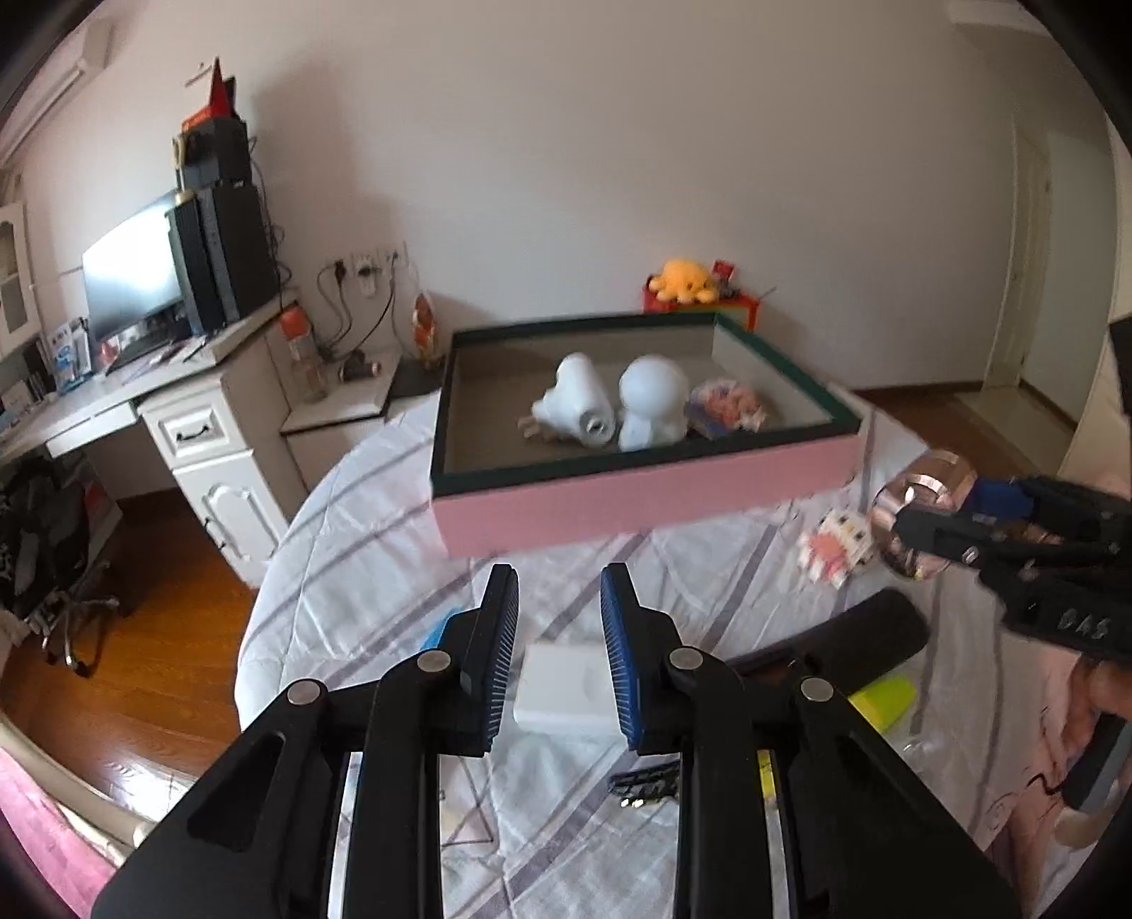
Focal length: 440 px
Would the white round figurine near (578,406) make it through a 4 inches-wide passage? yes
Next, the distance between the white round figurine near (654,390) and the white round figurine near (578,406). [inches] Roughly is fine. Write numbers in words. two inches
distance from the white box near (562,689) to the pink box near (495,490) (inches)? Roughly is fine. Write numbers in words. four inches
